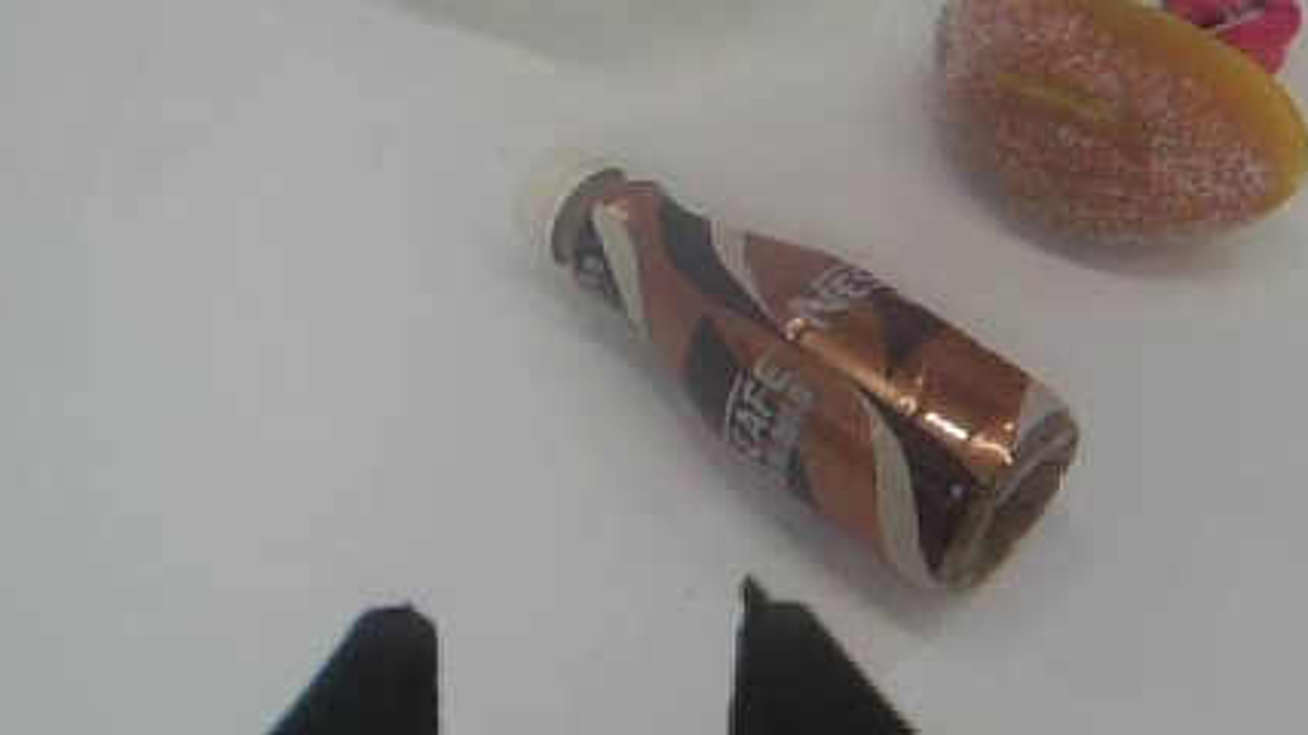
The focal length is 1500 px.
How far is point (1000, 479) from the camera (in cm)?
34.8
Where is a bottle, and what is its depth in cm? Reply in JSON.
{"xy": [843, 390], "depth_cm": 36.0}
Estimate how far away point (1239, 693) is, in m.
0.369
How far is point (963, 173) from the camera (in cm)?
48.0
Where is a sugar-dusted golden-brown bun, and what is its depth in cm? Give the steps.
Pixel: (1101, 114)
Opposite edges: (937, 69), (1306, 171)
Size in the image = √((1306 − 937)² + (171 − 69)²) = 383 px
Actual size ≈ 10.7 cm
Depth = focal length × actual size / size in the image = 1500 × 10.7 / 383 = 41.9 cm
